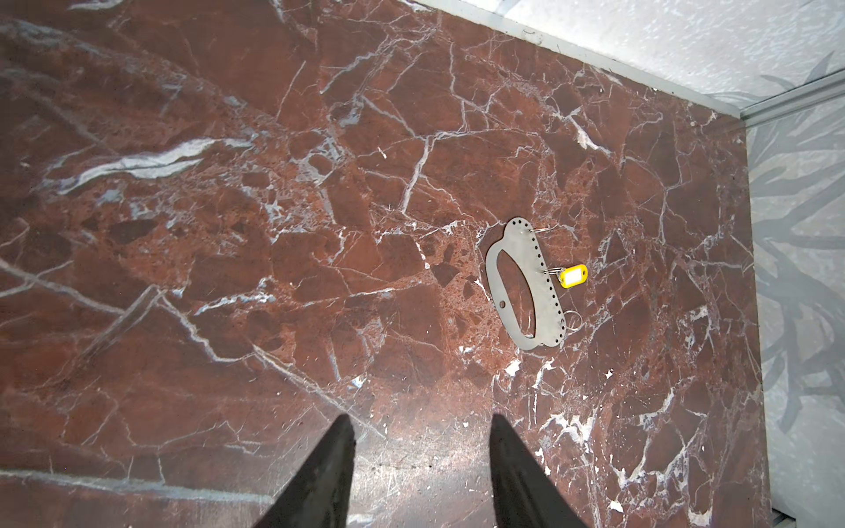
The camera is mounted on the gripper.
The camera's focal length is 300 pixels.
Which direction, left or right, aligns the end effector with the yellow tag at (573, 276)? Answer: Right, that's it.
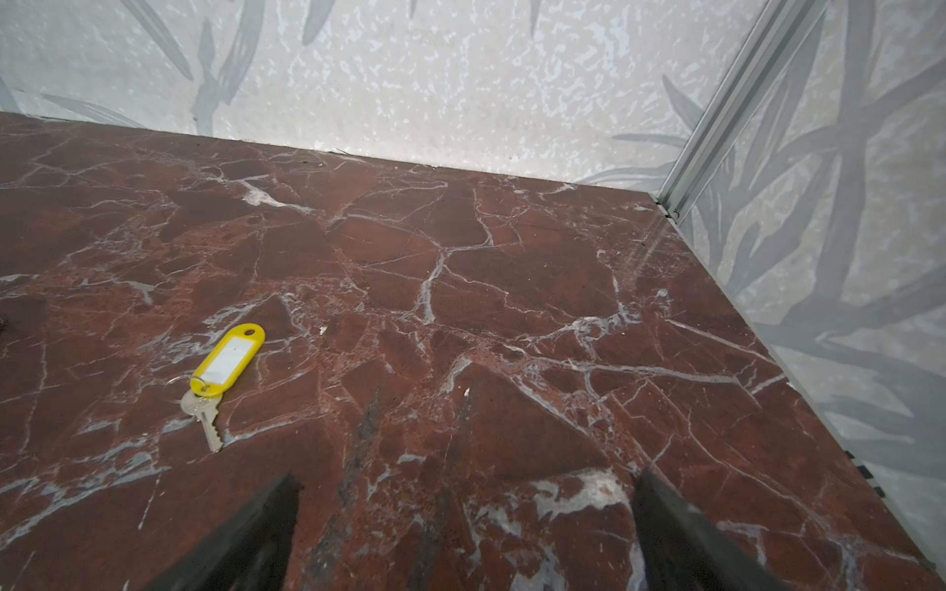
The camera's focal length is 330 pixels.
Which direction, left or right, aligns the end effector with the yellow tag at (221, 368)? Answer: Left, that's it.
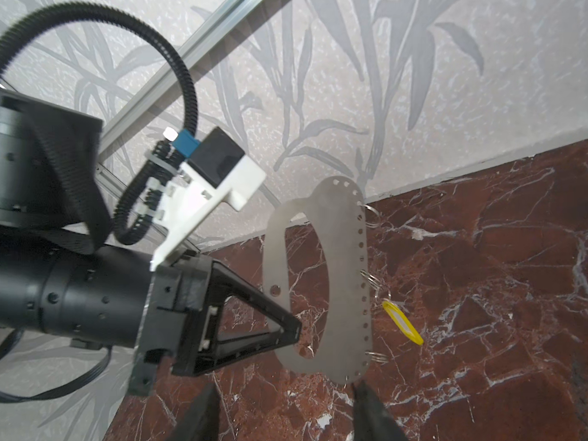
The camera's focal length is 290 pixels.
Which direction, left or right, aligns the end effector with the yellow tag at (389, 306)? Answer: Right, that's it.
